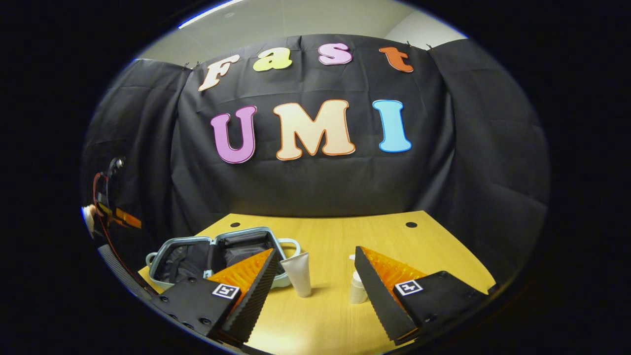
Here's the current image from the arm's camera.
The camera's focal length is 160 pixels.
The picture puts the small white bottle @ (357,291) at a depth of 243 millimeters.
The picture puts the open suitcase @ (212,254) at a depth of 368 millimeters.
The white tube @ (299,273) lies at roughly 280 millimeters from the camera.
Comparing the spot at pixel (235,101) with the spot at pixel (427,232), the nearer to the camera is the spot at pixel (427,232).
